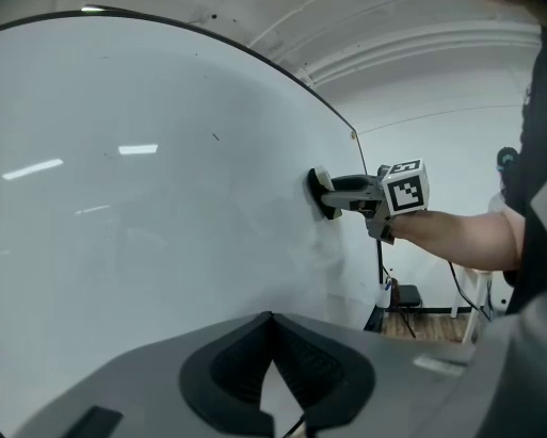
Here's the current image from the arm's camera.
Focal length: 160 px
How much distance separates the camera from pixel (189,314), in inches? around 5.6in
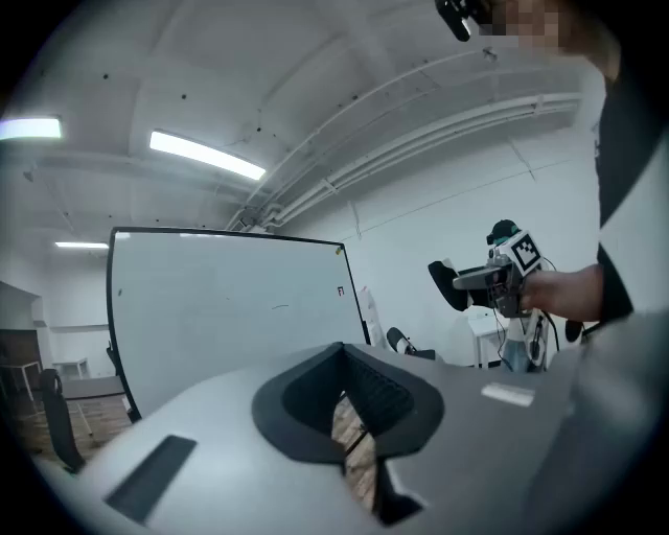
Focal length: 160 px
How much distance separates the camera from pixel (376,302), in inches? around 86.4in
